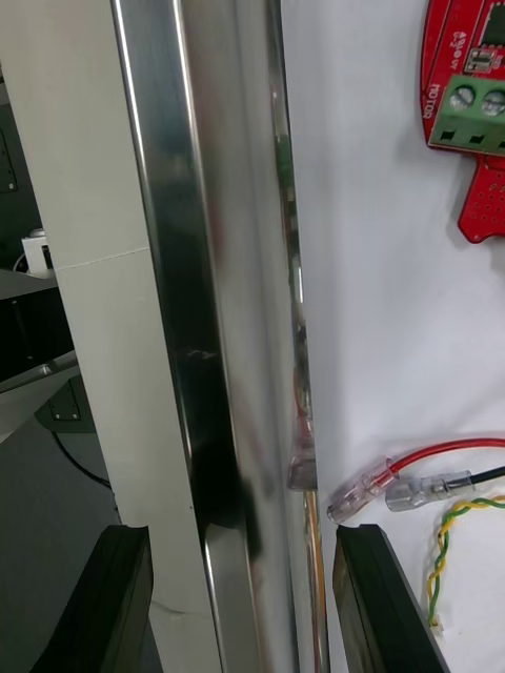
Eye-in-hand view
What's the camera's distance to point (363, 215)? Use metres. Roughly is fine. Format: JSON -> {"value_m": 0.09}
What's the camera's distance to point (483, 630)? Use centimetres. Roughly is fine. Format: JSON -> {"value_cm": 12}
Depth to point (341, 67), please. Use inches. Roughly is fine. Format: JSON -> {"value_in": 3}
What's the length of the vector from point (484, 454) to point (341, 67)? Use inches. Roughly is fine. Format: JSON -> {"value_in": 4}
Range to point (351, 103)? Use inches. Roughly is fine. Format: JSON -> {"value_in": 3}
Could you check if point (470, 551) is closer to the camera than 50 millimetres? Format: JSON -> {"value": false}
